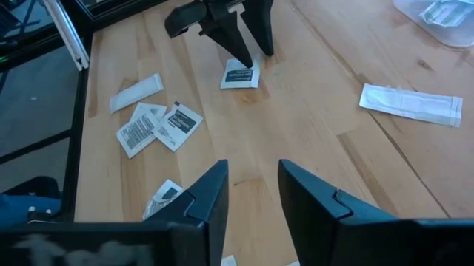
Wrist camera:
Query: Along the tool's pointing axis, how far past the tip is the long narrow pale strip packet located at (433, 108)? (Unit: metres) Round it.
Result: about 0.14 m
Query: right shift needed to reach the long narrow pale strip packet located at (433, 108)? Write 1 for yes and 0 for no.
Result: 1
